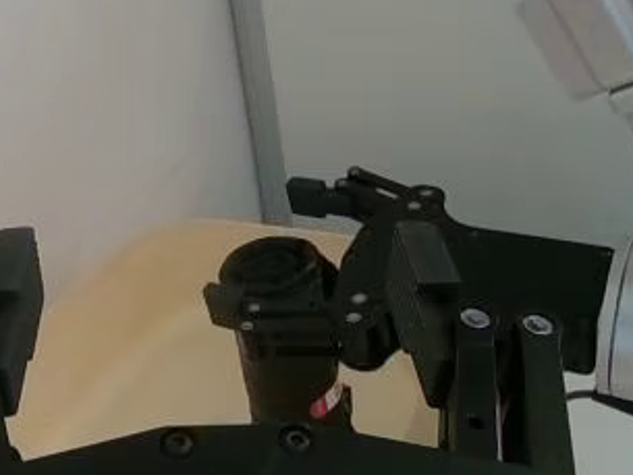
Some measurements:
Which sits in front relative to the camera, the spot at pixel (245, 322) or the spot at pixel (92, 104)?
the spot at pixel (245, 322)

I'd like the distance from the camera to the spot at pixel (308, 40). Roughly is fine.
approx. 76 cm

I need the actual distance from the spot at pixel (308, 40) to the spot at pixel (420, 140), not the on-screen one. Roughly is fine.
approx. 14 cm

How much distance separates the camera from the spot at pixel (59, 283)? Roughly is fine.
approx. 60 cm

So how far away from us is the spot at pixel (148, 98) in this picture? Roughly is fine.
approx. 68 cm

What's the depth to the spot at pixel (420, 140)? Roughly is fine.
approx. 77 cm

